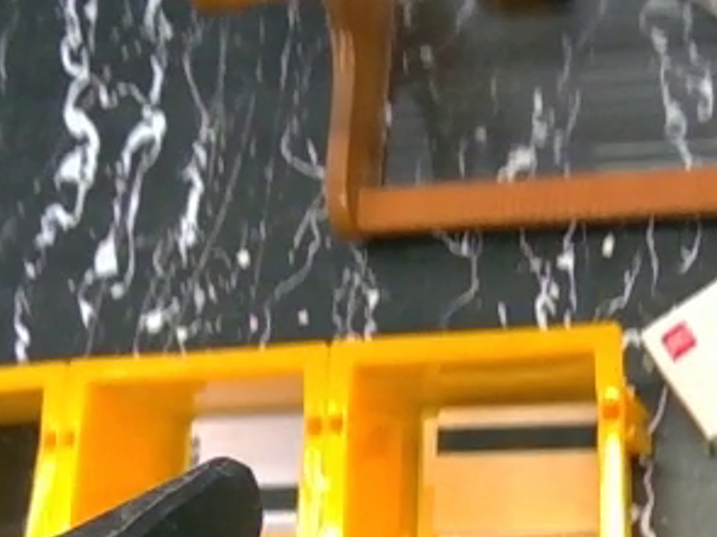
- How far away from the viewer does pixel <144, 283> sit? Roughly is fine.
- 23 inches, roughly.
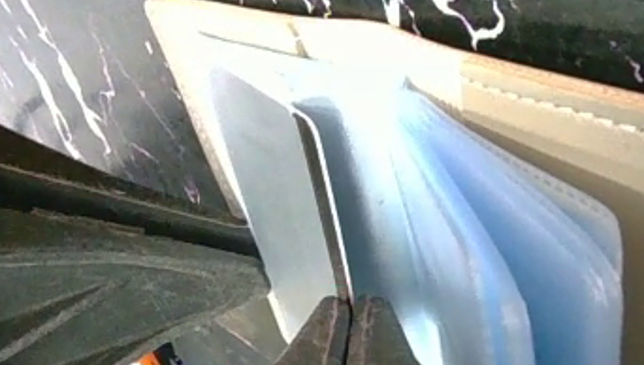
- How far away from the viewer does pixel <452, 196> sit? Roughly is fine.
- 5 inches, roughly.
